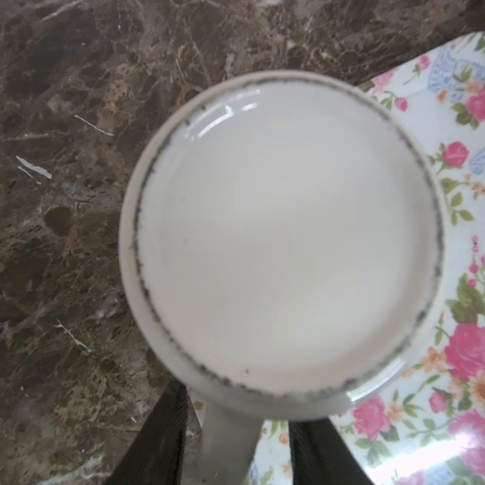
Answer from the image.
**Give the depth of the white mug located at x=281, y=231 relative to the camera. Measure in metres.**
Looks like 0.062 m.

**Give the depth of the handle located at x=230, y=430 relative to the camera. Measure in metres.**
Looks like 0.068 m.

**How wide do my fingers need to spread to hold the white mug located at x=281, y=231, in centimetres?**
That'd be about 7.5 cm.

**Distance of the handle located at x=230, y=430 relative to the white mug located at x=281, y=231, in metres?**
About 0.048 m.

